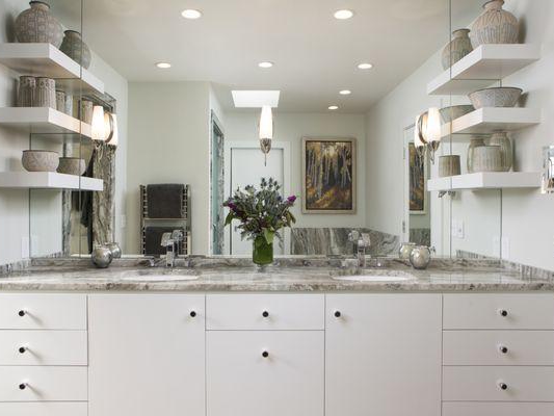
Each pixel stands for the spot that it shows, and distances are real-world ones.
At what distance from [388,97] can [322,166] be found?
59 cm

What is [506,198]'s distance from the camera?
8.11ft

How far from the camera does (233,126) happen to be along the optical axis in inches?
104

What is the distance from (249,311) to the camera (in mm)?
2074

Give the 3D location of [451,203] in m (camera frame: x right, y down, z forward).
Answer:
(1.01, -0.03, 2.63)

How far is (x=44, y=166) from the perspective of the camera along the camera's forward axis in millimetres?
2341

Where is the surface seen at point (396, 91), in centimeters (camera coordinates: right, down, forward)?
(72, -71, 272)

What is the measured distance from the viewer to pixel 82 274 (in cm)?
236

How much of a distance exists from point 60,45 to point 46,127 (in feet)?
1.65

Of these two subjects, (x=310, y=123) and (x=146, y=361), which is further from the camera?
(x=310, y=123)

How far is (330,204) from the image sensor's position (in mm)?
2633

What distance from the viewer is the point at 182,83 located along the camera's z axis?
8.86 feet

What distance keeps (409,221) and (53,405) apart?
6.88ft

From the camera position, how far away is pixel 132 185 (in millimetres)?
2657

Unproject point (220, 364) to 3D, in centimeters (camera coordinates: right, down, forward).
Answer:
(-26, 73, 207)

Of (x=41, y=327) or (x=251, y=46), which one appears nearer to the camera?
(x=41, y=327)

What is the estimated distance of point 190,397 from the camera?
2.07 meters

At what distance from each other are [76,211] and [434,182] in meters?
2.13

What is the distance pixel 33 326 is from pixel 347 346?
1.46 metres

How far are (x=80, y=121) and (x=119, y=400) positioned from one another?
1553mm

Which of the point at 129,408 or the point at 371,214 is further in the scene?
the point at 371,214
